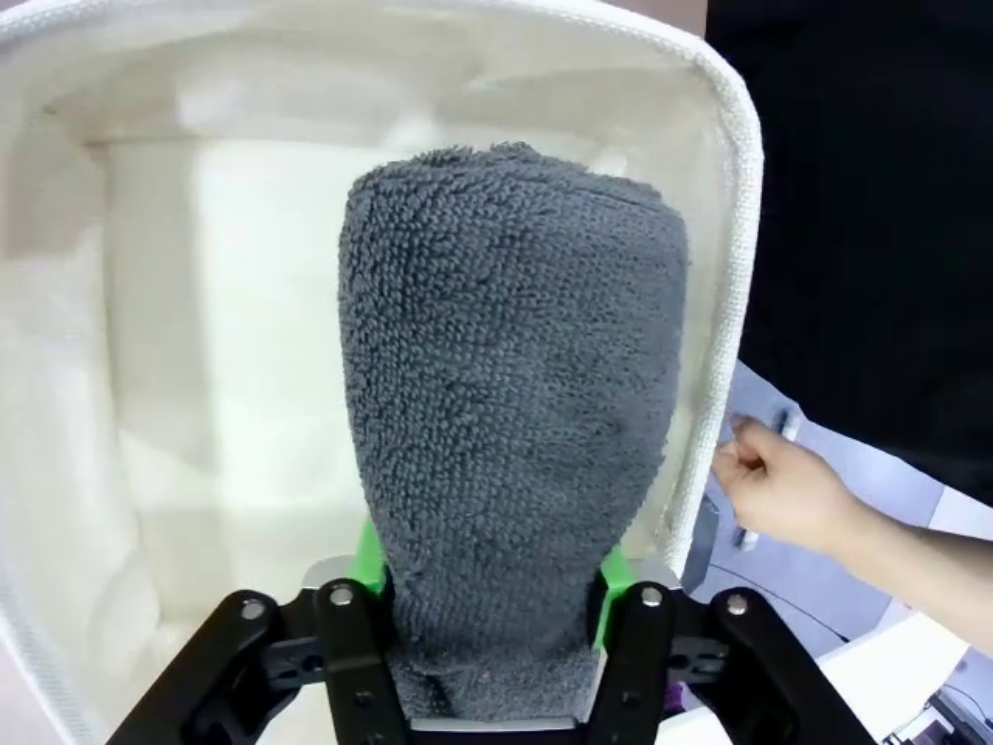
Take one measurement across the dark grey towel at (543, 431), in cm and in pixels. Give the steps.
True span ≈ 5.7 cm
Endpoints: (352, 431), (667, 431)
Apparent span = 667 - 352 = 315 px
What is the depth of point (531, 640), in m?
0.108
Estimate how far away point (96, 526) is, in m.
0.194
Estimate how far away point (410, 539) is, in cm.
9.7
